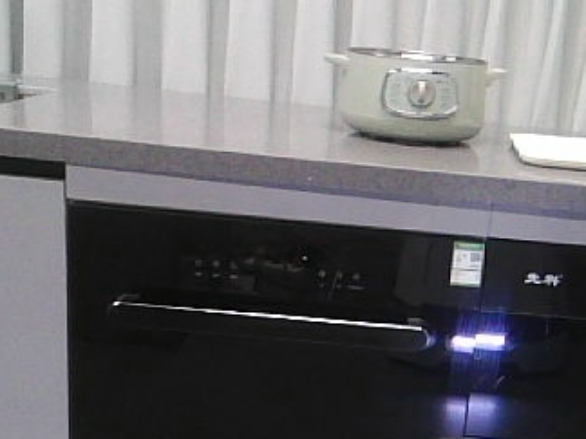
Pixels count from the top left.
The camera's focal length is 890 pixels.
Query: Is the breadth of the pot at pixel (395,94) smaller than 0.088 m?
Result: No.
Query: The length of the pot at pixel (395,94) is what?
Result: 0.23 m.
